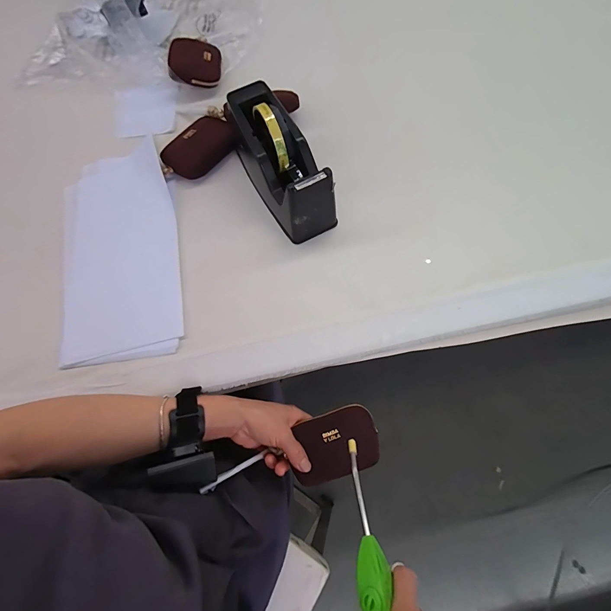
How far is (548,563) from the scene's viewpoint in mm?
850

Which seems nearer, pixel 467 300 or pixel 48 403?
pixel 48 403

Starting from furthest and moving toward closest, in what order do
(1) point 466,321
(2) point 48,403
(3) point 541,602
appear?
(3) point 541,602, (1) point 466,321, (2) point 48,403

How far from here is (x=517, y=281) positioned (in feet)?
1.291

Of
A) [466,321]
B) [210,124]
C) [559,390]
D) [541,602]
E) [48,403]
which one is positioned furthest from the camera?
[559,390]

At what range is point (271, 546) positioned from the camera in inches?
14.26

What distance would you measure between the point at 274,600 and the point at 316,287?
44.8 centimetres

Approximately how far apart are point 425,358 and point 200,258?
81.4cm

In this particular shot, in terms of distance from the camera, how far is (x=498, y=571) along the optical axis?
34.76 inches

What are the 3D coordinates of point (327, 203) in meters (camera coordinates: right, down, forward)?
(0.027, -0.126, 0.395)

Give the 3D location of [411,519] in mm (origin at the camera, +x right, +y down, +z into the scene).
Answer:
(334, 674, 1006)

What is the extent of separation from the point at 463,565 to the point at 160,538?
1034mm

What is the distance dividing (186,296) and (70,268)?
0.177m

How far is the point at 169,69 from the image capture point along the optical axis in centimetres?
51.6

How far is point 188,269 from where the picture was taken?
434 millimetres

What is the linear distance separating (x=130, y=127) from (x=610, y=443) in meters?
1.503

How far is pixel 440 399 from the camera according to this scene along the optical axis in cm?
101.5

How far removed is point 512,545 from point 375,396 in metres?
0.542

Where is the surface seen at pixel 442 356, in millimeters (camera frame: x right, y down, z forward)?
(428, 159, 1000)

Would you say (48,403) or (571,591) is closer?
(48,403)

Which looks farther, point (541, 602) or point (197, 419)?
point (541, 602)

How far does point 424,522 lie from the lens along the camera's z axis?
991 millimetres

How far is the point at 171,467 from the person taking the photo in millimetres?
340
